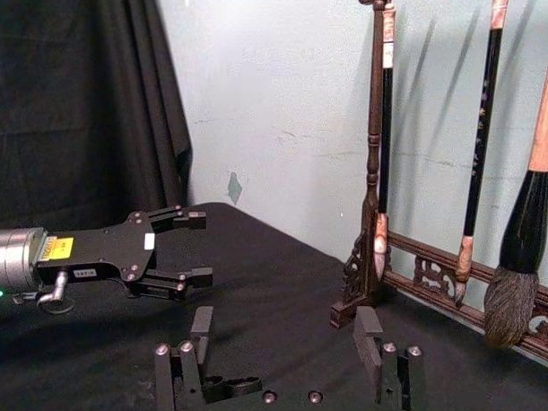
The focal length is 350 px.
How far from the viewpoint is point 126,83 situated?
2.729 ft

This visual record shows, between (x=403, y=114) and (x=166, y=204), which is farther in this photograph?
(x=166, y=204)

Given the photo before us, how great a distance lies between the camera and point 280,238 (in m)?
0.616

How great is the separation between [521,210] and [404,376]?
170mm

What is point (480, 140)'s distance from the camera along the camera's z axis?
0.254 meters

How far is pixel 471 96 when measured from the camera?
1.053 feet

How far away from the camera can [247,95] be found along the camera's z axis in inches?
25.32

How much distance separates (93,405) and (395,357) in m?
0.297

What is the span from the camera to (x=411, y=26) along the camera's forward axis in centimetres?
35.1

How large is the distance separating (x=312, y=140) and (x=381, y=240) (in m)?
0.224

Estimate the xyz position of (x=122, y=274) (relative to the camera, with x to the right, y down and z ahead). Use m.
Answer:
(-0.127, 0.058, 0.293)

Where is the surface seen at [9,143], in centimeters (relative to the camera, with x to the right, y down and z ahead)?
(-54.6, -12.9, 71.3)

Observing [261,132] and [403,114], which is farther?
[261,132]

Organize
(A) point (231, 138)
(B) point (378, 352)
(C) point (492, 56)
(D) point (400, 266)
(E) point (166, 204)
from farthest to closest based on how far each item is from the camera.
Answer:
1. (E) point (166, 204)
2. (A) point (231, 138)
3. (D) point (400, 266)
4. (C) point (492, 56)
5. (B) point (378, 352)

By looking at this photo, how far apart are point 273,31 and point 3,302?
54.8 centimetres

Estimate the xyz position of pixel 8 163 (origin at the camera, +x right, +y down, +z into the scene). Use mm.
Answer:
(-551, -87, 717)

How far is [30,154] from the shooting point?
0.741 m

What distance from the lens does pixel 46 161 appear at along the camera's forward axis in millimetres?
764

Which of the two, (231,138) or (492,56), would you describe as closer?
(492,56)

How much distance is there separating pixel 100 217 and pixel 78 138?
196 mm

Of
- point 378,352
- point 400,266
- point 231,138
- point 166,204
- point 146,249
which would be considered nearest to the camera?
point 378,352

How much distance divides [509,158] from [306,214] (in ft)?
1.040

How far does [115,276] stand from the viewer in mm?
311
